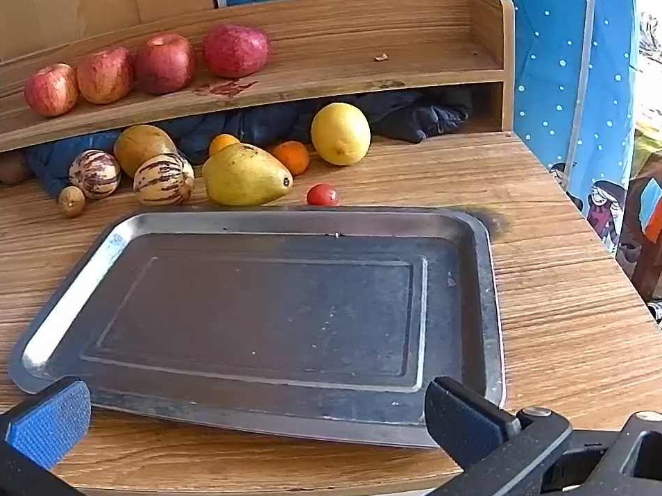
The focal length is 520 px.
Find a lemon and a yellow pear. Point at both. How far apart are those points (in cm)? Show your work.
Lemon: at (341, 130), depth: about 44.7 cm
Yellow pear: at (241, 174), depth: about 41.0 cm
Difference in the image plane: about 9.9 cm
Depth difference = 44.7 - 41.0 = 3.7 cm
Distance = sqrt(difference in the image plane^2 + depth difference^2) = sqrt(9.9^2 + 3.7^2) = 10.6 cm
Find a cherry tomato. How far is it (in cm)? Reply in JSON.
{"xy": [322, 195], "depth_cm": 41.4}
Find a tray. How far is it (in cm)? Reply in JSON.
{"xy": [303, 321], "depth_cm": 32.5}
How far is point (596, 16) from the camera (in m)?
0.436
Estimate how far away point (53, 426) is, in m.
0.103
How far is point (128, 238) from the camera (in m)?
0.433
